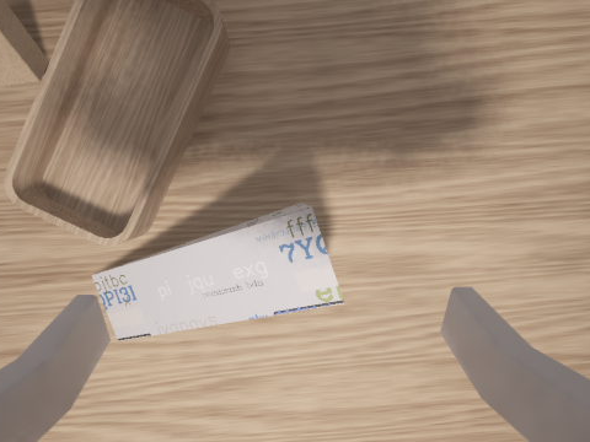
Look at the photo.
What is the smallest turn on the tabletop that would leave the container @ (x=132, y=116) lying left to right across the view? about 64 degrees
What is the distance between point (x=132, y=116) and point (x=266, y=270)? about 12.4 centimetres
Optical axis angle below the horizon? about 84 degrees
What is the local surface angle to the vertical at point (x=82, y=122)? about 90 degrees
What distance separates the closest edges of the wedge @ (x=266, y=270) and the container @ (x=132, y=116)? about 1.3 centimetres
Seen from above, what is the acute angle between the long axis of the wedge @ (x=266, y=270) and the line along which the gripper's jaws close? about 18 degrees
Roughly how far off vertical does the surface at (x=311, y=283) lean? about 67 degrees
